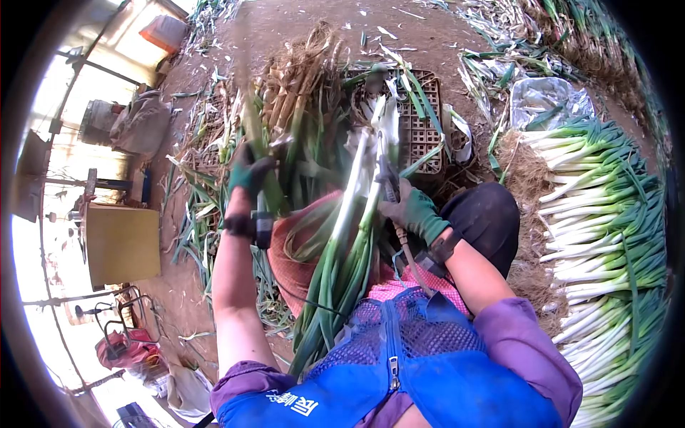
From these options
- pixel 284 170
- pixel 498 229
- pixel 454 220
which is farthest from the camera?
pixel 284 170

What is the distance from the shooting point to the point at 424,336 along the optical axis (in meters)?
0.244

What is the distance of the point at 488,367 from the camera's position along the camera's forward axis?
6.74 inches

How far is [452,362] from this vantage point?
0.638ft

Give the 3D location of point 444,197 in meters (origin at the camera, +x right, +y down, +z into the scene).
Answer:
(0.363, -0.083, 0.763)

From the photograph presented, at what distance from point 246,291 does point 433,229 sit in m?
0.352

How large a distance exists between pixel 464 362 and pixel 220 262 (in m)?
0.388

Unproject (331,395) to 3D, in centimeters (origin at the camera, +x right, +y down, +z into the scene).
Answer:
(-1.6, 18.0, 17.1)

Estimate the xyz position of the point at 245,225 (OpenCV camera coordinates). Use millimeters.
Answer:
(-184, 11, 367)

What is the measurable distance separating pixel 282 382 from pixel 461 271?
332mm

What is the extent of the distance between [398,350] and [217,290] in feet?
0.955

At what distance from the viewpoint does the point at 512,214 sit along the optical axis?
0.334 meters

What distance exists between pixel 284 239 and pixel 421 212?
28.2cm

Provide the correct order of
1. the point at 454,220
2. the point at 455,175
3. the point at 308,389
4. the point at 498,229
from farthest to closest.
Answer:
the point at 455,175 → the point at 454,220 → the point at 498,229 → the point at 308,389

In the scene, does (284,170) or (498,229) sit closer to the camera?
(498,229)

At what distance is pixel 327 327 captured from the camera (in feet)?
1.166

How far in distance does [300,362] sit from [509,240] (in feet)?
1.547

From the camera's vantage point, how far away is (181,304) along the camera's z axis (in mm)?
1221

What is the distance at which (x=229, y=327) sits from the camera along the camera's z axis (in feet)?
0.837

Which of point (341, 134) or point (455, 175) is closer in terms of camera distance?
point (341, 134)

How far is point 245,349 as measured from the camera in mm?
224

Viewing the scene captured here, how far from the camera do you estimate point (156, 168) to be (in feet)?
4.247

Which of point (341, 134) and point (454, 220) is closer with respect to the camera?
point (454, 220)
